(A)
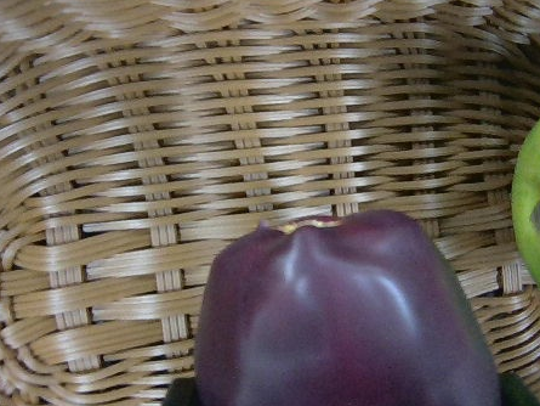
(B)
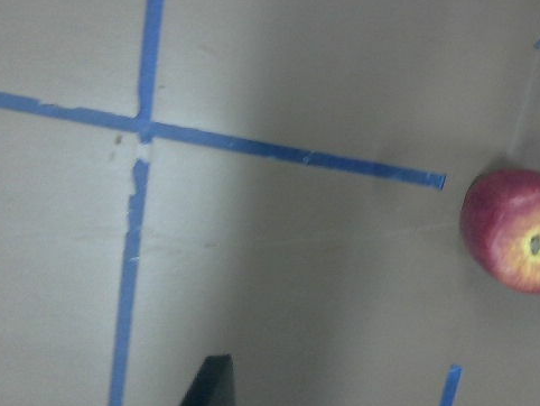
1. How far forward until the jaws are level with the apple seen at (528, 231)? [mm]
Around 140 mm forward.
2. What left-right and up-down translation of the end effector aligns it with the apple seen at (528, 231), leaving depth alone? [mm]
The offset is 90 mm to the right and 11 mm up.
